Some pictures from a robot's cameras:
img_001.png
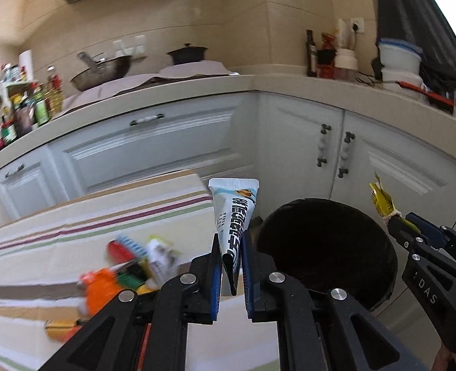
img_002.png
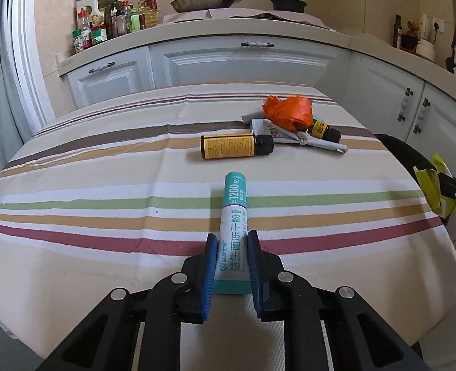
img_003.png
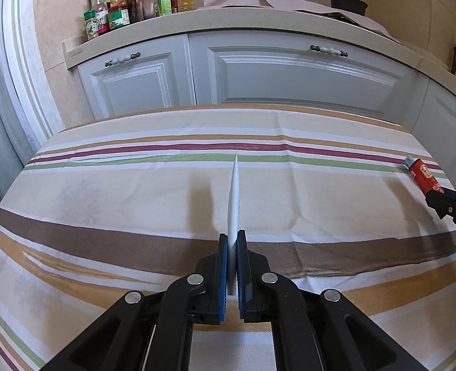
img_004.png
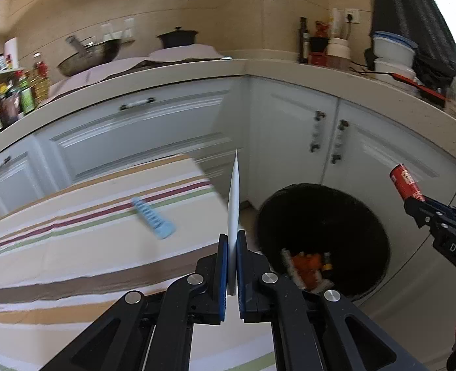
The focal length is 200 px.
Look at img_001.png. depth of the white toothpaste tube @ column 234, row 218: 113 millimeters.
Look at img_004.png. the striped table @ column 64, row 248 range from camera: 215 millimeters.
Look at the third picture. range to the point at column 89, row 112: 565 millimeters.
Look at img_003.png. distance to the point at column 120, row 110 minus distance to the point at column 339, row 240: 441 millimeters.
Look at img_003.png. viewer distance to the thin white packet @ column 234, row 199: 129 millimeters.
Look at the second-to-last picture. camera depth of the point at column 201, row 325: 101 millimeters.
